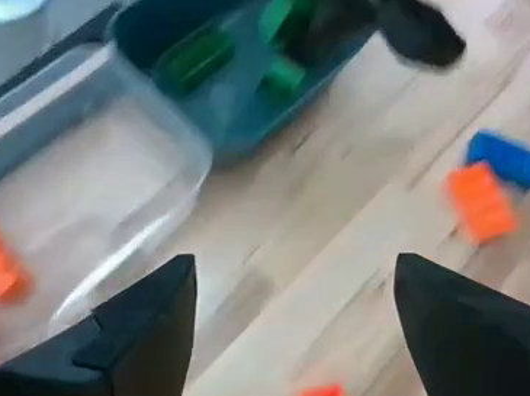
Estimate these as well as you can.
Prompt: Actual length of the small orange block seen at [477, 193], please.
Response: about 66 millimetres

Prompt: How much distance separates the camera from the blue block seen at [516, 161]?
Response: about 429 millimetres

